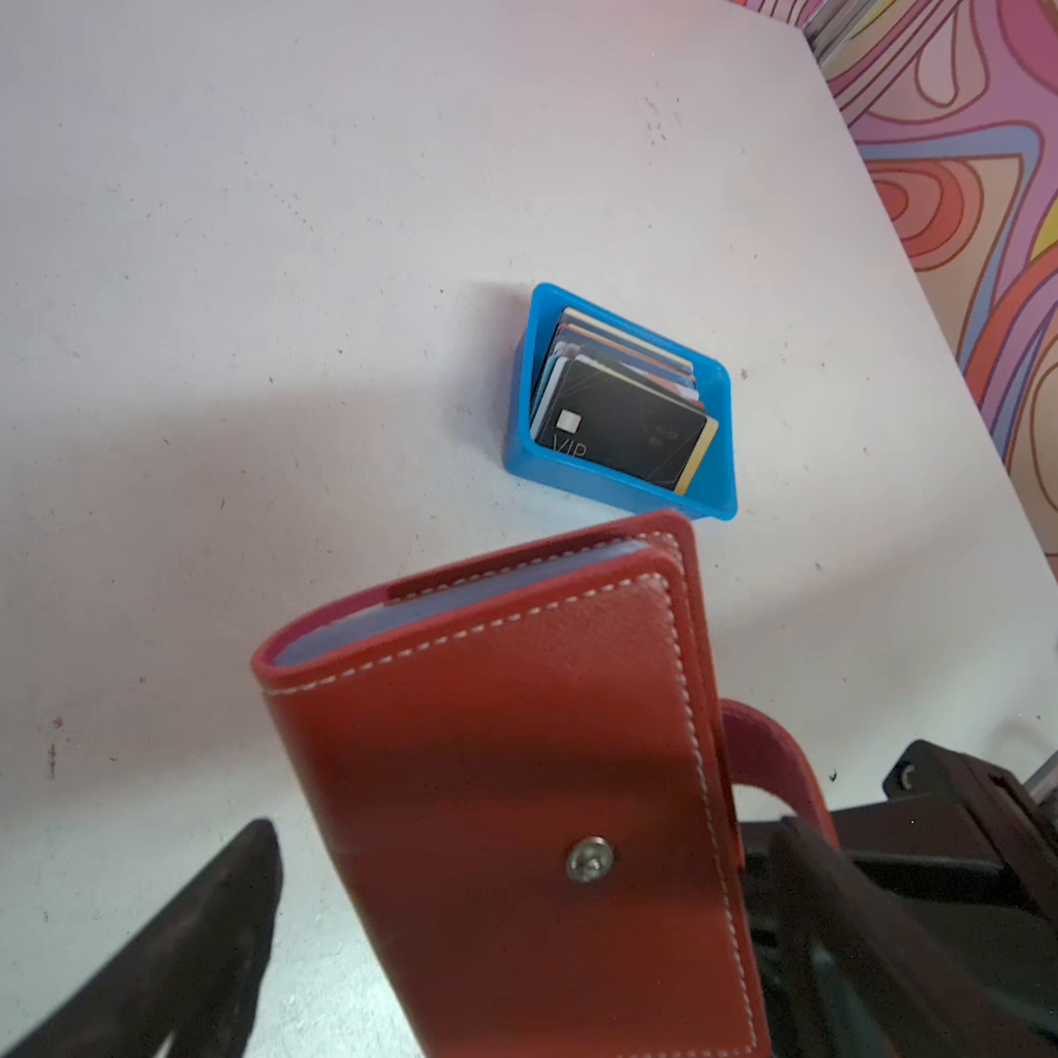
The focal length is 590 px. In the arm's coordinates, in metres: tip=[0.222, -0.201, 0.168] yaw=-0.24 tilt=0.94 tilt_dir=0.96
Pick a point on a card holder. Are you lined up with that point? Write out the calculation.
Card holder: at (526, 733)
Going straight down, the gripper lands at: (521, 862)
Error right in the image ≈ -0.008 m
Error up in the image ≈ 0.017 m
Image right, in the arm's axes = (cos(yaw), sin(yaw)) = (cos(-0.24), sin(-0.24)) = (0.971, -0.238)
Image up, in the arm's axes = (-sin(yaw), cos(yaw)) = (0.238, 0.971)
Move = error right * image right + error up * image up = -0.008 * (0.971, -0.238) + 0.017 * (0.238, 0.971) = (-0.004, 0.018) m
New position = tip + move = (0.222, -0.201) + (-0.004, 0.018) = (0.218, -0.183) m
Distance to move = sqrt((-0.004)^2 + 0.018^2) = 0.018 m
Lined up (within 0.02 m)? 0.018 < 0.02, so yes
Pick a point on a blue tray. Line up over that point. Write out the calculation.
Blue tray: at (522, 439)
Going straight down, the gripper lands at: (521, 862)
Error right in the image ≈ 0.060 m
Error up in the image ≈ 0.144 m
Image right, in the arm's axes = (cos(yaw), sin(yaw)) = (cos(-0.24), sin(-0.24)) = (0.971, -0.238)
Image up, in the arm's axes = (-sin(yaw), cos(yaw)) = (0.238, 0.971)
Move = error right * image right + error up * image up = 0.060 * (0.971, -0.238) + 0.144 * (0.238, 0.971) = (0.093, 0.126) m
New position = tip + move = (0.222, -0.201) + (0.093, 0.126) = (0.315, -0.075) m
Distance to move = sqrt(0.093^2 + 0.126^2) = 0.157 m
Already lined up (within 0.02 m)? 0.157 >= 0.02, so no
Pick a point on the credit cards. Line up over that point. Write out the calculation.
Credit cards: at (619, 426)
Going straight down, the gripper lands at: (521, 862)
Error right in the image ≈ 0.115 m
Error up in the image ≈ 0.165 m
Image right, in the arm's axes = (cos(yaw), sin(yaw)) = (cos(-0.24), sin(-0.24)) = (0.971, -0.238)
Image up, in the arm's axes = (-sin(yaw), cos(yaw)) = (0.238, 0.971)
Move = error right * image right + error up * image up = 0.115 * (0.971, -0.238) + 0.165 * (0.238, 0.971) = (0.151, 0.133) m
New position = tip + move = (0.222, -0.201) + (0.151, 0.133) = (0.373, -0.068) m
Distance to move = sqrt(0.151^2 + 0.133^2) = 0.201 m
Already lined up (within 0.02 m)? 0.201 >= 0.02, so no
